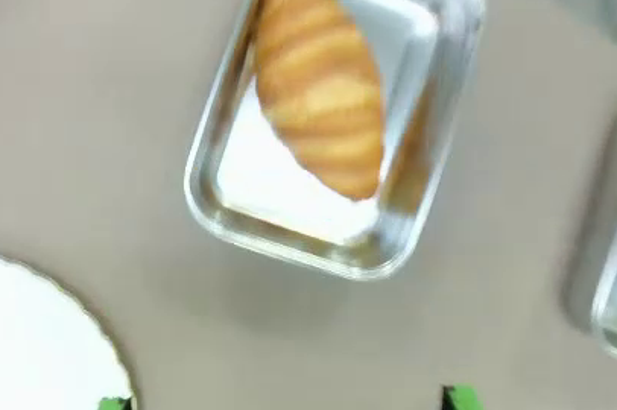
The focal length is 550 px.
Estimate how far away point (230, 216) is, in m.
0.326
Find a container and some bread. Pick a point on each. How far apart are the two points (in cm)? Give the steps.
Container: at (415, 3), depth ≈ 30.5 cm
Bread: at (321, 90), depth ≈ 27.6 cm
Difference across the image ≈ 9.5 cm
Depth difference = 30.5 − 27.6 = 2.9 cm
Total distance = √(difference across the image² + depth difference²) = √(9.5² + 2.9²) = 9.9 cm
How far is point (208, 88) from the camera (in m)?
0.319
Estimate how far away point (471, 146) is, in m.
0.332
